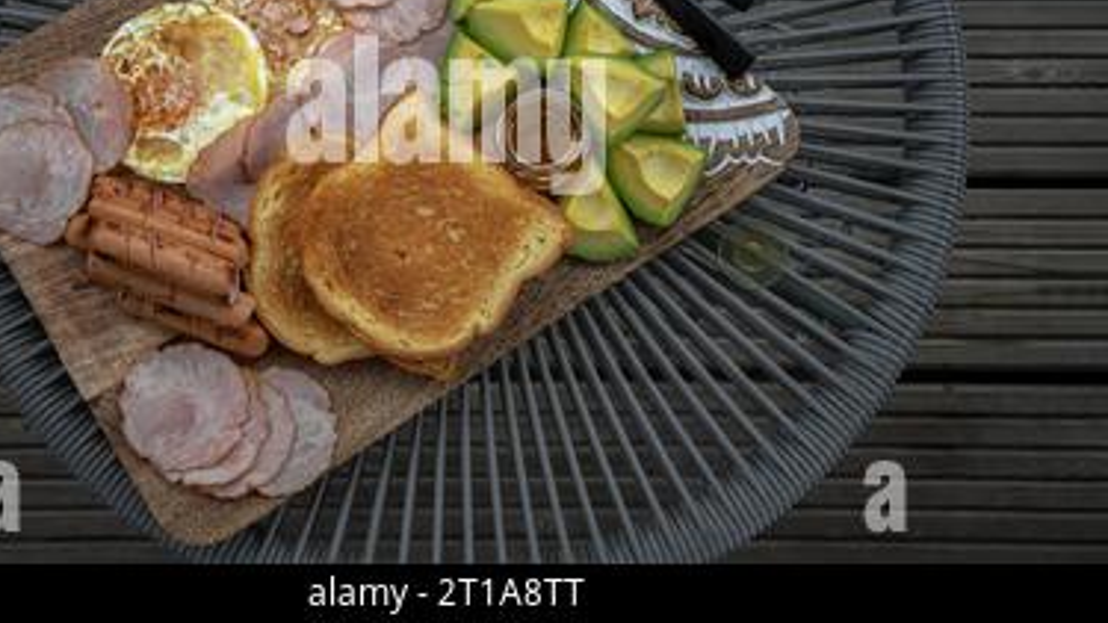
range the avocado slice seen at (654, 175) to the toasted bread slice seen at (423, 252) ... 11.6 centimeters
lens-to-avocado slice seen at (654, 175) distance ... 94.9 centimeters
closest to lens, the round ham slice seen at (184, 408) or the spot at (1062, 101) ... the round ham slice seen at (184, 408)
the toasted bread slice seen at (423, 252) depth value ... 94.5 centimeters
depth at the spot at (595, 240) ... 94.7 centimeters
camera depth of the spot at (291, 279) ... 94.1 centimeters
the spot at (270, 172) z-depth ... 92.7 centimeters
